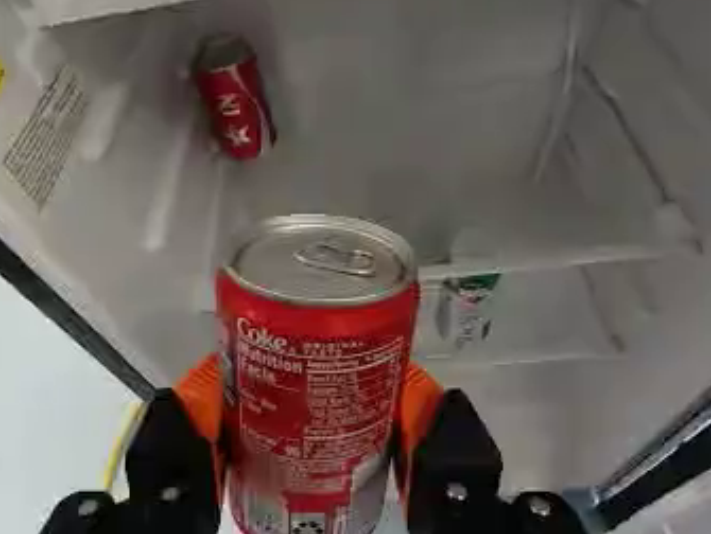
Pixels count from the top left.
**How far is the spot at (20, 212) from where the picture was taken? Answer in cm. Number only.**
22.4

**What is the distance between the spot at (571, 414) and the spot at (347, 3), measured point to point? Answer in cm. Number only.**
52.6

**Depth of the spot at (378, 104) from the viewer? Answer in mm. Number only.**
594

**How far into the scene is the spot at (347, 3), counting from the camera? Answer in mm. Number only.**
515

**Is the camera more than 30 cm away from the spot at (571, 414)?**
yes

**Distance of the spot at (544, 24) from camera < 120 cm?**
yes

